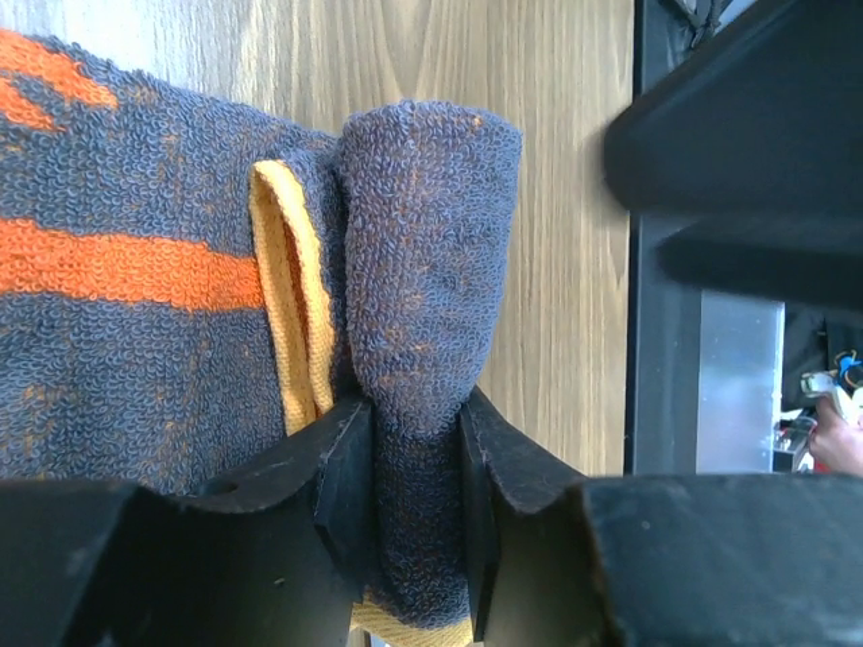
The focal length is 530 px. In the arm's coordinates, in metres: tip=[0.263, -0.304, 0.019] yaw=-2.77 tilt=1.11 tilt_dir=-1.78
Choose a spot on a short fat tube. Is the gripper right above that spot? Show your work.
Short fat tube: at (425, 229)
Spot straight below the gripper: (392, 385)
Offset right in the image ≈ -0.026 m (as if seen from straight overhead; perspective puts the point's pixel right of the landing spot)
Offset up in the image ≈ 0.038 m
Image right, in the arm's axes = (cos(yaw), sin(yaw)) = (cos(-2.77), sin(-2.77)) = (-0.932, -0.363)
Image up, in the arm's axes = (-sin(yaw), cos(yaw)) = (0.363, -0.932)
Move = offset right · image right + offset up · image up = -0.026 · (-0.932, -0.363) + 0.038 · (0.363, -0.932) = (0.038, -0.026) m
New position = tip + move = (0.263, -0.304) + (0.038, -0.026) = (0.301, -0.330) m
Length of the move = √(0.038² + (-0.026)²) = 0.046 m
Lined up (within 0.02 m)? 0.046 ≥ 0.02, so no
